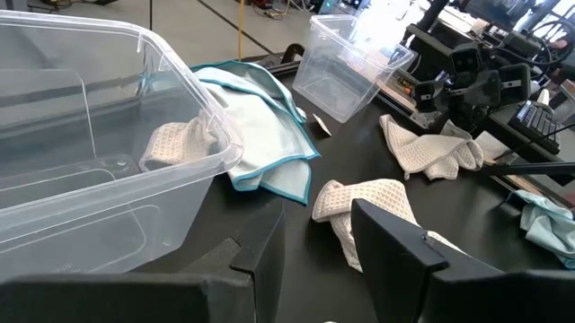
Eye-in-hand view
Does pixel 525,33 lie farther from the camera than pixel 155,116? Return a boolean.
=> true
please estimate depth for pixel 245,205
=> 14 inches
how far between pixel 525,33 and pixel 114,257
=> 29 inches
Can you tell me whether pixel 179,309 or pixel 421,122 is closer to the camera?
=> pixel 179,309
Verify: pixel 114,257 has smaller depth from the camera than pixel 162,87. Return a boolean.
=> true
